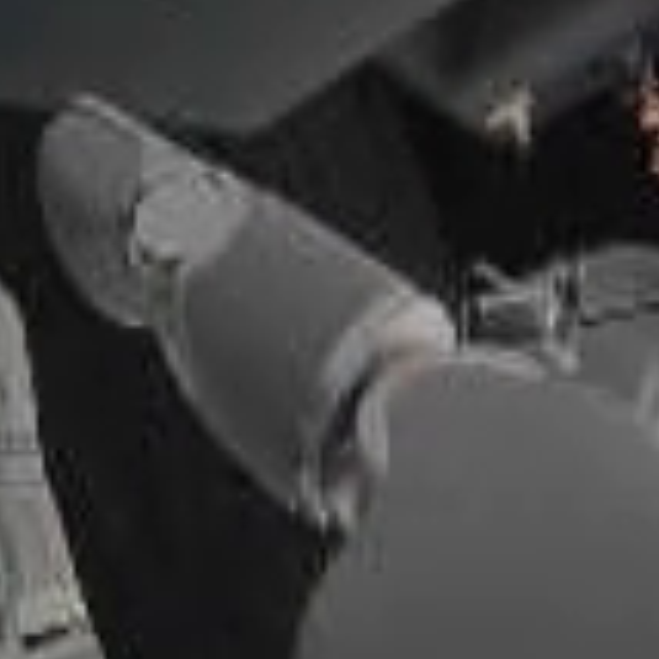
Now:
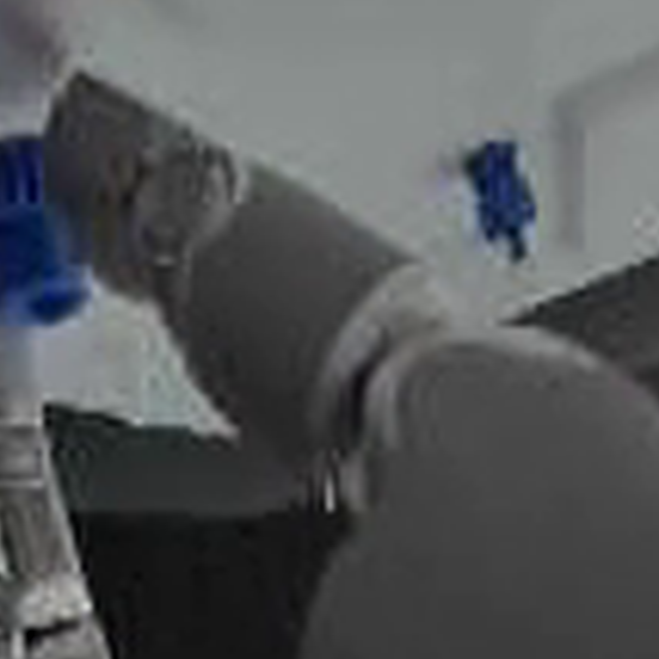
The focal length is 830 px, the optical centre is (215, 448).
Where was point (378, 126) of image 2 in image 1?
out of view
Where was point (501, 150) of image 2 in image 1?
out of view
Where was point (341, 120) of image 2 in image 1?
out of view
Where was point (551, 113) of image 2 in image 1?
out of view
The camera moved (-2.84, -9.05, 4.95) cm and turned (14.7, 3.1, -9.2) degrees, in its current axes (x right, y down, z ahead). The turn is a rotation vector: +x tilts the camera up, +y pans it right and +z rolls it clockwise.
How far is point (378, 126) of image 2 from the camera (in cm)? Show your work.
Same point in image 1: out of view, so can't triangulate
Estimated depth ≈ 15.2 cm
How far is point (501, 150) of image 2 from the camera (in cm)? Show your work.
Same point in image 1: out of view, so can't triangulate
Estimated depth ≈ 16.9 cm
